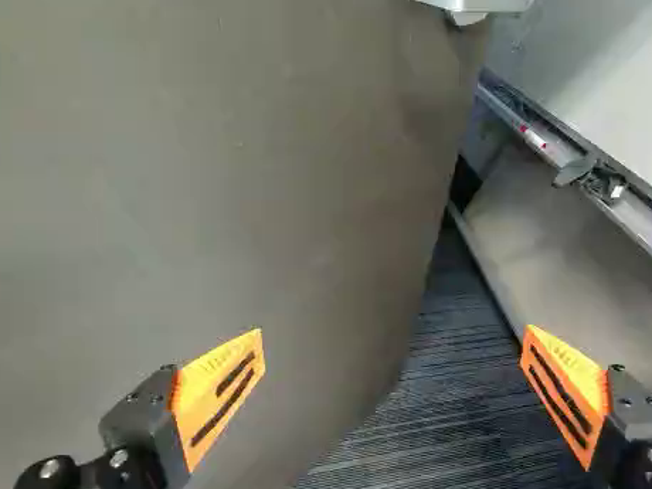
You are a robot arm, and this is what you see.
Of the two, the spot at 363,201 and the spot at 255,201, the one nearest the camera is the spot at 255,201.
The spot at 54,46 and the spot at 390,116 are 28.5 cm apart.
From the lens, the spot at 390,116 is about 38.7 cm away.
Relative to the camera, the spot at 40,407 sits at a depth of 31.2 cm.
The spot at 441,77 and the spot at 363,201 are 18.1 cm apart.
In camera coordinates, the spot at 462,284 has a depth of 135.7 cm.
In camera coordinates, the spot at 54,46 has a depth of 20.5 cm.
